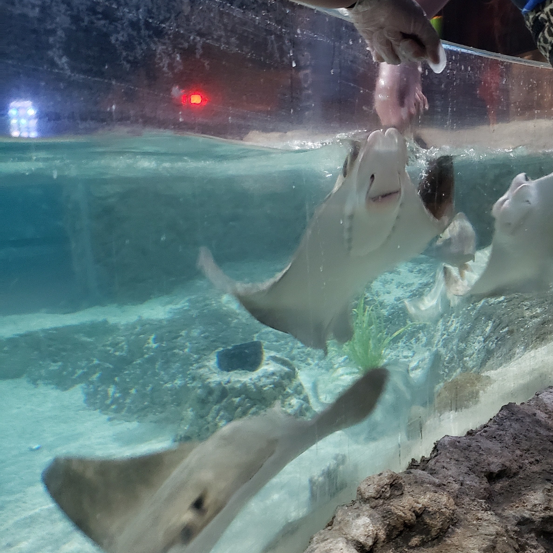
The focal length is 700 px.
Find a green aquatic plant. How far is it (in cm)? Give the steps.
Location: (368, 338)
Edges: (364, 372), (371, 305)
Size in pixels = √((371 - 364)² + (372 - 305)²) = 67 px
True size ≈ 15.5 cm
Depth = focal length × true size / size in pixels = 700 × 15.5 / 67 = 161.9 cm
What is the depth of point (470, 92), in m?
1.775
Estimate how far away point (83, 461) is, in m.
1.124
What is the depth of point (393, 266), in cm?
165.5
